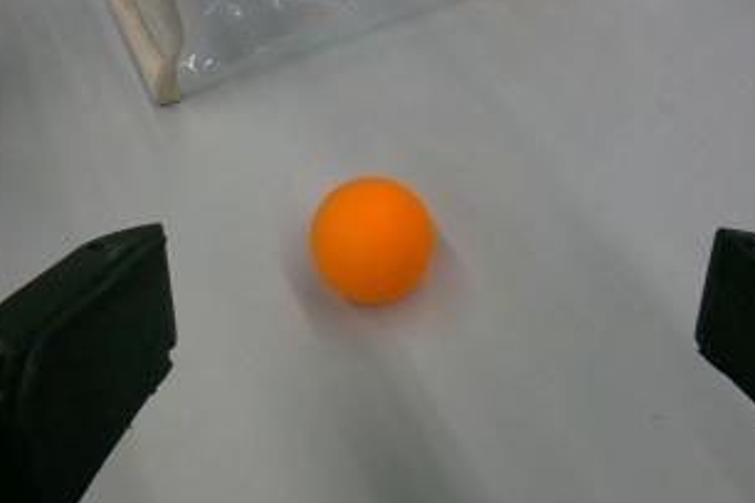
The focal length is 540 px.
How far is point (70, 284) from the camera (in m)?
0.07
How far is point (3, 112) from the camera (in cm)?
22.4
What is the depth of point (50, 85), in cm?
23.2
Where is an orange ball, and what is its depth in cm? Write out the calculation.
Position in the image: (371, 242)
Opposite edges: (309, 240), (433, 240)
Apparent size = 433 - 309 = 124 px
True size: about 3.8 cm
Depth = focal length * true size / apparent size = 540 * 3.8 / 124 = 16.5 cm
